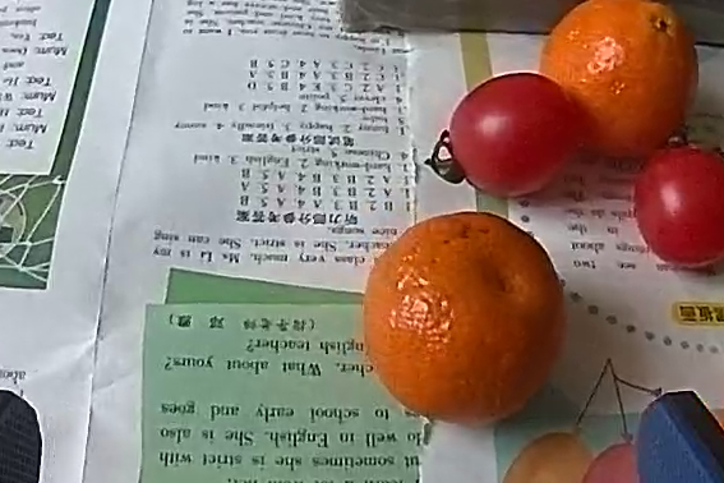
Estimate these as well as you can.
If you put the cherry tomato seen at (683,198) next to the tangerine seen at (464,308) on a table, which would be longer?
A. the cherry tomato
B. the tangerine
B
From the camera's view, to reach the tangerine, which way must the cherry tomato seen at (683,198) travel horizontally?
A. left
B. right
A
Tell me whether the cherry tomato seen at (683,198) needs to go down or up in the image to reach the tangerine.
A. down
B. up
A
